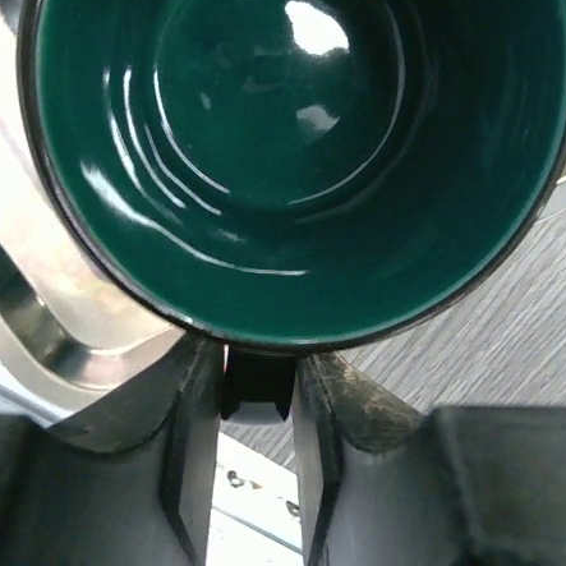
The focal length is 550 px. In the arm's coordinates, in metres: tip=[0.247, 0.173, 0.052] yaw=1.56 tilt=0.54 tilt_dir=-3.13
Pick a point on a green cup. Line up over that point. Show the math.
Green cup: pixel (299, 111)
Spot straight below the gripper: (254, 329)
Offset right in the picture ≈ 0.011 m
Offset up in the picture ≈ 0.056 m
Picture right, in the arm's axes = (cos(yaw), sin(yaw)) = (cos(1.56), sin(1.56)) = (0.011, 1.000)
Picture up, in the arm's axes = (-sin(yaw), cos(yaw)) = (-1.000, 0.011)
Move = offset right × picture right + offset up × picture up = 0.011 × (0.011, 1.000) + 0.056 × (-1.000, 0.011) = (-0.056, 0.012) m
Goal = tip + move = (0.247, 0.173) + (-0.056, 0.012) = (0.191, 0.185) m
Distance to move = √((-0.056)² + 0.012²) = 0.057 m
Lined up before moving (within 0.02 m)? 0.057 ≥ 0.02, so no
